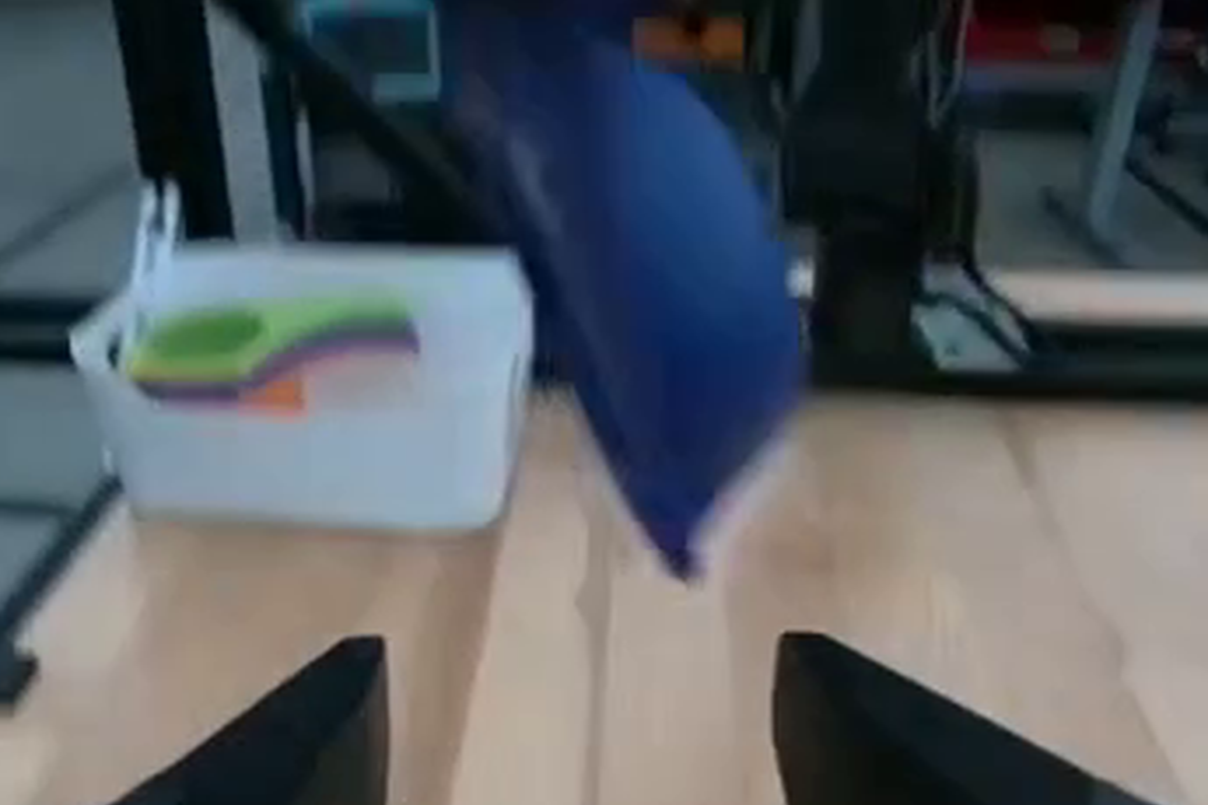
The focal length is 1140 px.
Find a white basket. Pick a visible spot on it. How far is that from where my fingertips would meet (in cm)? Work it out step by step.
Where the fingertips would meet: at (579, 678), depth ≈ 10.9 cm
White basket: at (397, 467), depth ≈ 48.1 cm
Forward = object depth - fingertip depth = 48.1 - 10.9 = 37.2 cm
Right of the fingertips ≈ -4.1 cm
Down from the fingertips ≈ -2.6 cm
Distance = √(forward² + right² + down²) = √(37.2² + (-4.1)² + (-2.6)²) = 37.5 cm
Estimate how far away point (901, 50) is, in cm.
48.2
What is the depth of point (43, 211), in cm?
338.2
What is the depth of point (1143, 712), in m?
0.377
